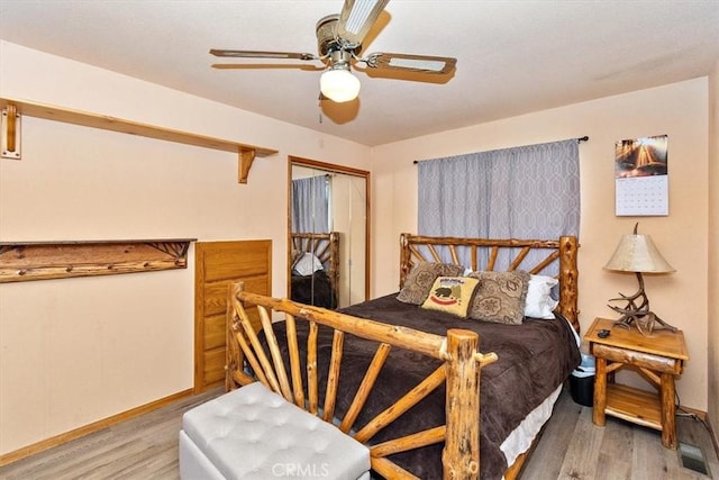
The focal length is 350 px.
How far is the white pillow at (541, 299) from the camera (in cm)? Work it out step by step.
Edges: (541, 275), (541, 319)
True size ≈ 35.2 cm
Apparent size = 319 - 275 = 44 px
Distance from the camera = focal length × true size / apparent size = 350 × 35.2 / 44 = 280.0 cm
